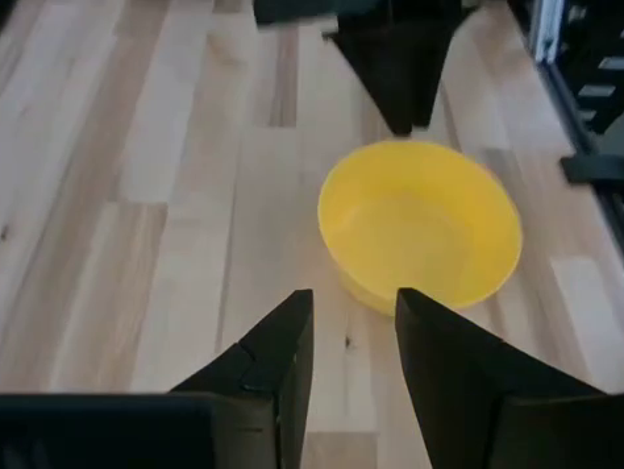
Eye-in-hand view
Question: Relative to my fingertips, how far to the side is the yellow bowl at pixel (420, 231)?
[1] left by 5.8cm
[2] right by 5.8cm
Answer: [2]

Question: If we only count the gripper's forward direction, how far is the yellow bowl from the fingertips?
[1] 18.2cm
[2] 38.3cm
Answer: [1]

